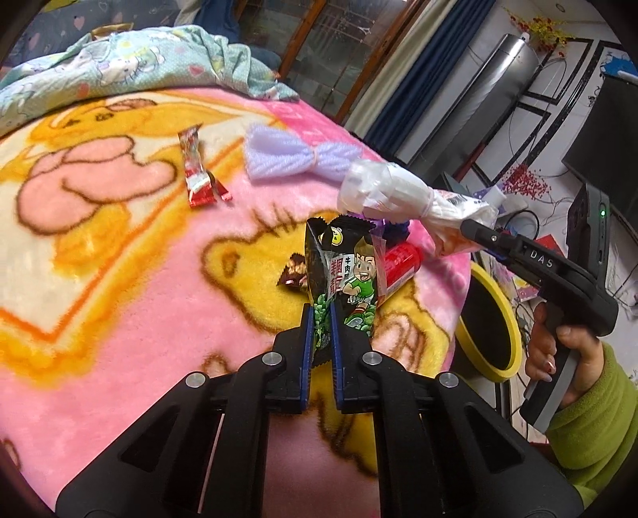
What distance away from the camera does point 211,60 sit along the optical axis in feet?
1.08

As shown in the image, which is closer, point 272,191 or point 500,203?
point 272,191

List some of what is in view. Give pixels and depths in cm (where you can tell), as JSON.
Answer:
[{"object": "small brown wrapper", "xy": [292, 273], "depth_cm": 17.3}, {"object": "lilac mesh bow-shaped pouf", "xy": [296, 157]}, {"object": "red wrapper", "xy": [197, 175], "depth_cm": 18.3}, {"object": "red tube", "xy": [401, 260], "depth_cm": 20.6}, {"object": "pink cartoon blanket", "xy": [119, 279], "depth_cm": 11.5}, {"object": "black-and-green snack packet", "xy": [345, 275], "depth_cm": 12.9}]

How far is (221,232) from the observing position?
6.86 inches

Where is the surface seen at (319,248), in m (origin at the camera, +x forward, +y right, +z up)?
(0.126, 0.001, 0.003)

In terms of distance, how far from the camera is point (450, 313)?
0.24 meters

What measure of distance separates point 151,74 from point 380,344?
1.619 feet

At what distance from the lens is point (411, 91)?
1606mm

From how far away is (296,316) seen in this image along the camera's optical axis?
160 mm

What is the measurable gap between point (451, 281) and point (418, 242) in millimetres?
68

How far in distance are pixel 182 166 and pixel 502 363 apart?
0.63 meters

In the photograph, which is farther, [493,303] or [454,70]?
[454,70]

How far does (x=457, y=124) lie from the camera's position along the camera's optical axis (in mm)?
1490

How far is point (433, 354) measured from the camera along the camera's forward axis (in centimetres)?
19.1

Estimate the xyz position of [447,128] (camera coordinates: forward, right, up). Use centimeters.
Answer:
(156.0, 102.0, 99.5)

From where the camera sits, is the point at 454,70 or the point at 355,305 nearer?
the point at 355,305

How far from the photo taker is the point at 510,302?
0.67m

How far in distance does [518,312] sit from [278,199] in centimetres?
93.2
